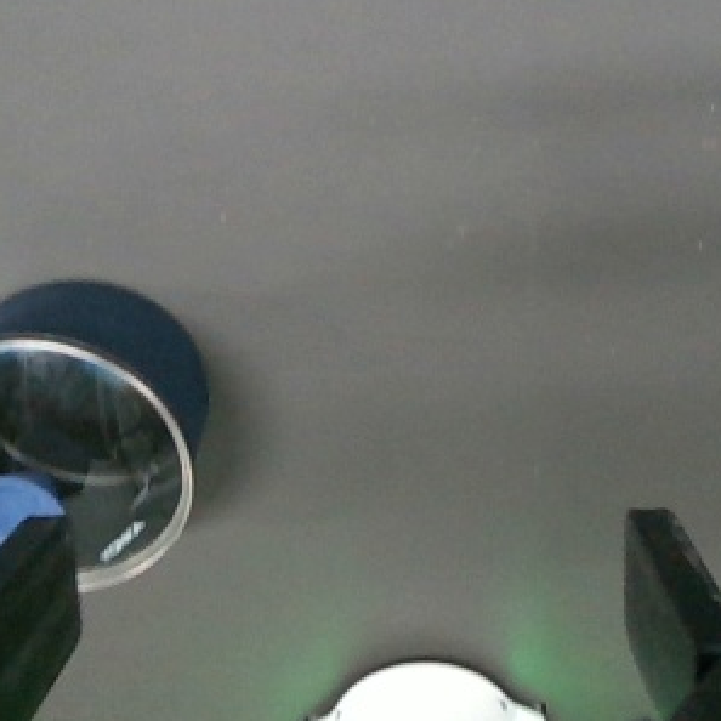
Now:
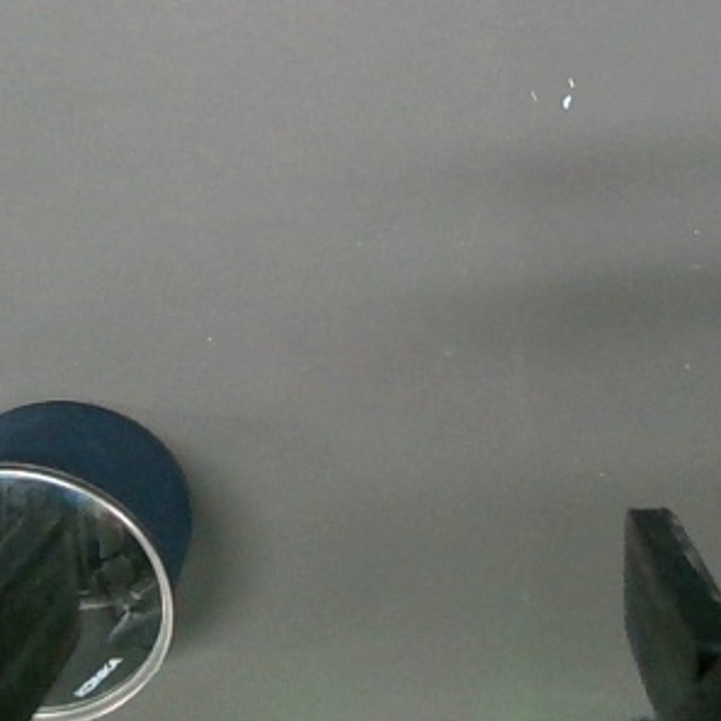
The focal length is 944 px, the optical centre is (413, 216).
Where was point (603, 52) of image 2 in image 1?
out of view
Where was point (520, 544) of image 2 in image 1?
[531, 419]
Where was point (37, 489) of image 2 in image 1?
[58, 360]
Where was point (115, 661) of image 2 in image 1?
[138, 525]
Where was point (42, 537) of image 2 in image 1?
on the gripper
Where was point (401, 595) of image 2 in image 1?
[414, 469]
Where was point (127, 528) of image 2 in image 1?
[146, 398]
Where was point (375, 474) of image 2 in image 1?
[388, 350]
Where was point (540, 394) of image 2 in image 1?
[552, 271]
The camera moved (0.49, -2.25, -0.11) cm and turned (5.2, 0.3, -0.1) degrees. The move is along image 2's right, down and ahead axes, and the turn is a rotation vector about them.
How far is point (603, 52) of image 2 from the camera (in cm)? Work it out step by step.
Same point in image 1: out of view, so can't triangulate
Depth ≈ 52.4 cm
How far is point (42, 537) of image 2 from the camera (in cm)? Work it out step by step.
Same point in image 1: it moves with the camera, so can't triangulate
Depth ≈ 14.2 cm
